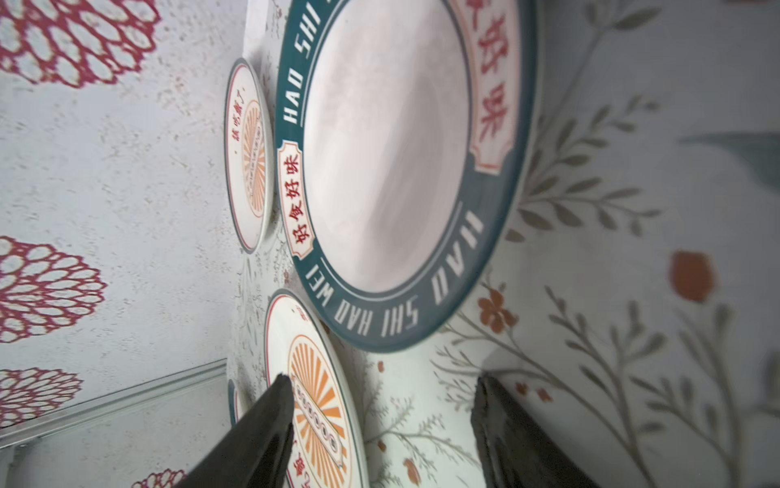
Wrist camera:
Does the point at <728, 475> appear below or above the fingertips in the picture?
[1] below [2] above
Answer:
1
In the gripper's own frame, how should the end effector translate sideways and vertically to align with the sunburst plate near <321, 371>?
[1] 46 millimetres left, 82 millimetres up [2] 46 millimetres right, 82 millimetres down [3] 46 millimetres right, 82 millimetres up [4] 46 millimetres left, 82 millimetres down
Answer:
4
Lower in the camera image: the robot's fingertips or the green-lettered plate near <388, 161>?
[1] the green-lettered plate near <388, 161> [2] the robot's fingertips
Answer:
2
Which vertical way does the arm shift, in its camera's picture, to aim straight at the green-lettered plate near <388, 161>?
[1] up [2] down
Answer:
1
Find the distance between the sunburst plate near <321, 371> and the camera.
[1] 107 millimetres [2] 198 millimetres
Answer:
2
